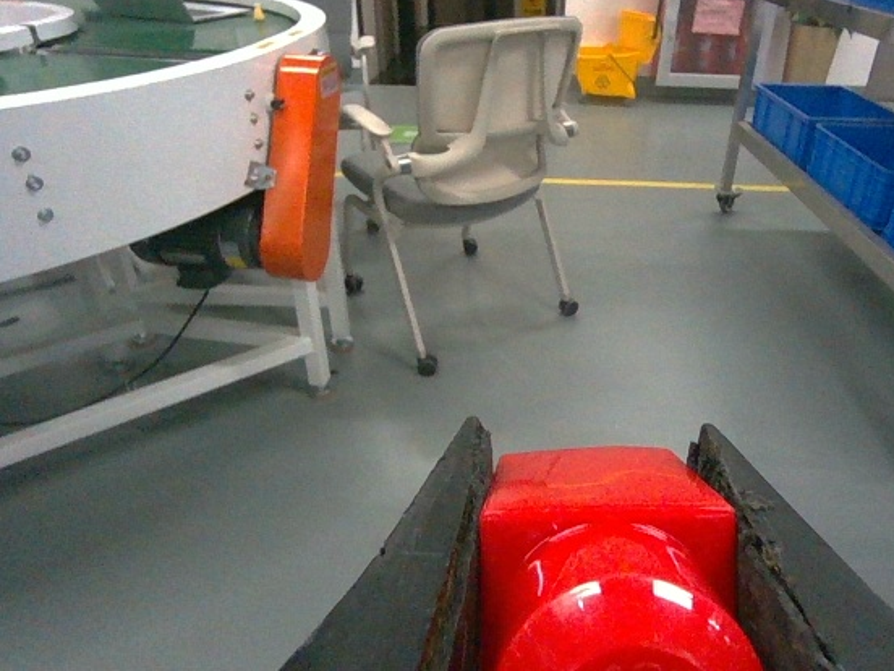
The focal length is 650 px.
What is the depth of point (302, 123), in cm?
123.1
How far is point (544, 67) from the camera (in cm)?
150.2
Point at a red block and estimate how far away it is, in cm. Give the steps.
Location: (603, 540)
Opposite edges: (481, 558), (734, 558)
Span in pixels = 734 − 481 = 253 px
Physical span ≈ 3.1 cm
Distance = focal length × physical span ÷ span in pixels = 650 × 3.1 ÷ 253 = 8.0 cm
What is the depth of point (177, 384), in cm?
140.8
